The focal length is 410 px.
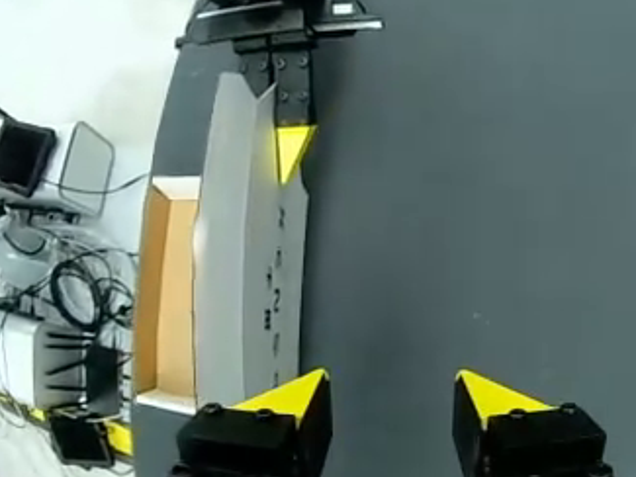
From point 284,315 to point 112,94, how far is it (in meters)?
1.369

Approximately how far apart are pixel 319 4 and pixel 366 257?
0.706 feet

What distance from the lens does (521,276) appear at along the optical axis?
1.121ft

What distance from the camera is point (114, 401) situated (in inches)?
39.77

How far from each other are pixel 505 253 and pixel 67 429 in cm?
134.1

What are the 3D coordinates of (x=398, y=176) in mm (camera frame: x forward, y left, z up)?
(373, -74, 57)

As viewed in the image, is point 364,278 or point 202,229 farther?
point 364,278

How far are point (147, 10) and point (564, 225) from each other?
5.500 ft

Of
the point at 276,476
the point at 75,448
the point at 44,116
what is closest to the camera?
the point at 276,476

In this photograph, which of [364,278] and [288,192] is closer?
[288,192]

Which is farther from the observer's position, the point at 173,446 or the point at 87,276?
the point at 87,276

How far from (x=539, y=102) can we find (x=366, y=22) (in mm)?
254

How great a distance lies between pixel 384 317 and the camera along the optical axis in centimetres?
34.9

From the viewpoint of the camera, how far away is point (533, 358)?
0.326 metres

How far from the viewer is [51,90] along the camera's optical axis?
4.487 feet

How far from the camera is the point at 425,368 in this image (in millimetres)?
336

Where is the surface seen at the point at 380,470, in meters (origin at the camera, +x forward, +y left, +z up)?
(0.322, -0.048, -0.207)

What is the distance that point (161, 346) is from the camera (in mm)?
363

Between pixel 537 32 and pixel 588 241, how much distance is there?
25.7cm

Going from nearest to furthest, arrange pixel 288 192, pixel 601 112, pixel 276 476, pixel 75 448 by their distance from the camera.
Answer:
pixel 276 476 < pixel 288 192 < pixel 601 112 < pixel 75 448

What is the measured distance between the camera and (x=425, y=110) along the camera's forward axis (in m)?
0.384

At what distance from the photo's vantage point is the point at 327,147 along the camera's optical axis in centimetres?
38.6

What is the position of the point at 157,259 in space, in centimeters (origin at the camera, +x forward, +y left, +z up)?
(36.5, 15.1, -2.0)
